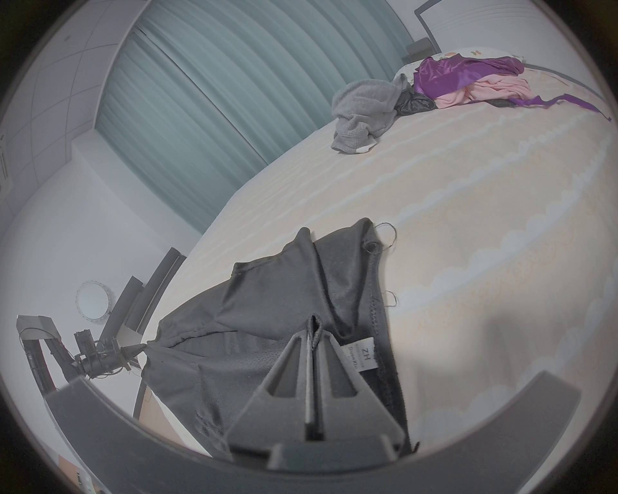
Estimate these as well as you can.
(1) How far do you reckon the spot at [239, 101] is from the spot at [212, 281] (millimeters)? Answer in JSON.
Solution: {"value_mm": 1574}
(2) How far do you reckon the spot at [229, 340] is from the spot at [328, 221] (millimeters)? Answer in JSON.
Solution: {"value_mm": 186}
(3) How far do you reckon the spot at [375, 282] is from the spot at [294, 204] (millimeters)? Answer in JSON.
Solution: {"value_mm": 237}
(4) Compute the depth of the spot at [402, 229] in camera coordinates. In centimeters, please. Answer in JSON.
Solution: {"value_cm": 13.5}
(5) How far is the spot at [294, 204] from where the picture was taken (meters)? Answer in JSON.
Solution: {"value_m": 0.315}
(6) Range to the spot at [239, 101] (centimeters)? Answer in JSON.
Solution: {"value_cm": 108.8}
